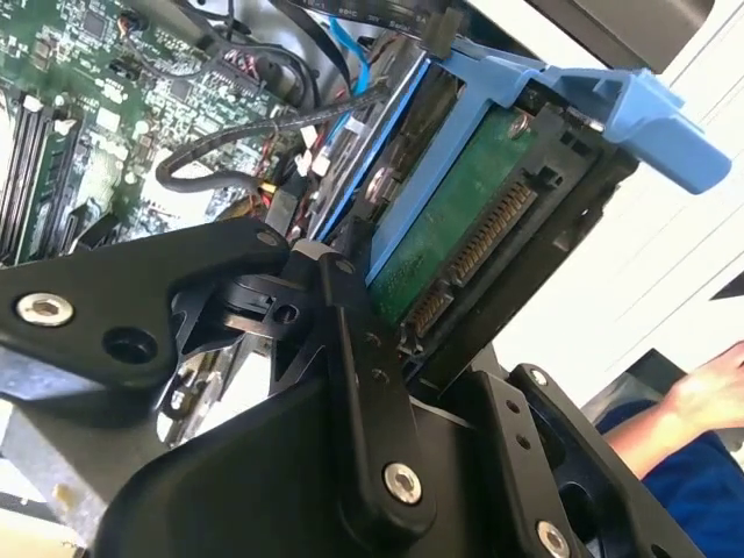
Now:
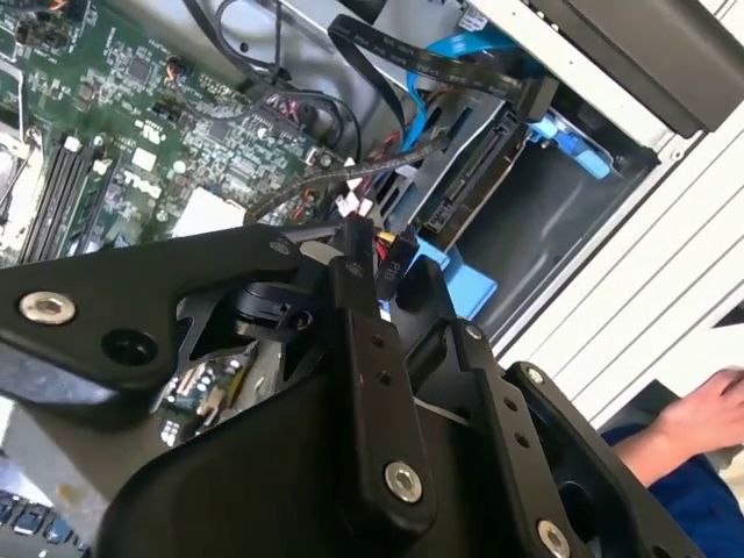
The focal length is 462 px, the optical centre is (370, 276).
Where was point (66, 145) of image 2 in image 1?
[26, 105]
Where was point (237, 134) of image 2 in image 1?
[199, 92]
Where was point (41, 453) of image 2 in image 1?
on the gripper
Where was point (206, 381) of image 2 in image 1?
hidden
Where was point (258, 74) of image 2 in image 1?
[214, 29]
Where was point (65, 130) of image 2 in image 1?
[26, 90]
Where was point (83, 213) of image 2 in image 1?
[49, 174]
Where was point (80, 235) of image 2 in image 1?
[51, 197]
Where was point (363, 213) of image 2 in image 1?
[321, 172]
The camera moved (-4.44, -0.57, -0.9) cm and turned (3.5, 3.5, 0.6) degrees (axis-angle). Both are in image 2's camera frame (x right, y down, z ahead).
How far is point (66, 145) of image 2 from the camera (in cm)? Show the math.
In image 1: (26, 105)
Lens distortion: small
Corrected for the turn = (26, 105) rotated by (-3.5, -3.5, -0.6) degrees = (-14, 133)
Parallax in x = -14 - 66 = -80 px
Pixels from centre = -14 - 370 = -384 px
Depth = (focal length * move right - pixels from centre * move ahead) / parallax = (462 * (-4.44) - (-384) * (-0.9)) / (-80) = (-2051.28 - 345.6) / (-80) = -2396.88 / (-80) = 30.0 cm
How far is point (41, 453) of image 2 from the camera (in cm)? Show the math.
In image 1: it moves with the camera, so can't triangulate
Depth by eye: about 6.2 cm
